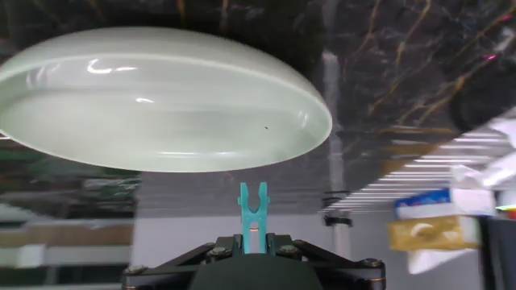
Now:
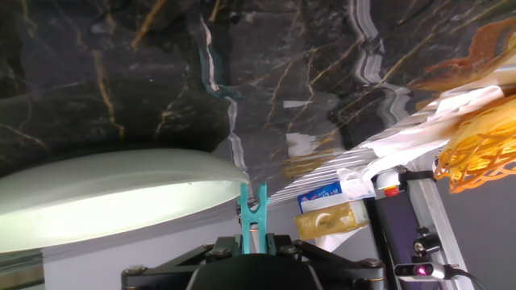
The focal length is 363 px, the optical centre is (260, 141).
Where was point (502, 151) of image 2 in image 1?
out of view
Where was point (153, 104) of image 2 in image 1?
out of view
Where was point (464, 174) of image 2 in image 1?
out of view
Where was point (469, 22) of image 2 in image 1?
out of view
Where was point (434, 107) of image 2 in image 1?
out of view
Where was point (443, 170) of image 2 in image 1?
out of view
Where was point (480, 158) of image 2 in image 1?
out of view
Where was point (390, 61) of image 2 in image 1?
out of view
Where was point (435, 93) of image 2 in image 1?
out of view
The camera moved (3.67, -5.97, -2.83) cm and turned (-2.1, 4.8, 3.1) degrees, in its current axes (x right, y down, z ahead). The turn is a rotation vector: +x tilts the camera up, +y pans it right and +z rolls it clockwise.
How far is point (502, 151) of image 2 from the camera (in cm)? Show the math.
Same point in image 1: out of view, so can't triangulate
Estimated depth ≈ 31.4 cm
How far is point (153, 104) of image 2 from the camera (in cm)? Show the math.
Same point in image 1: out of view, so can't triangulate
Estimated depth ≈ 16.8 cm
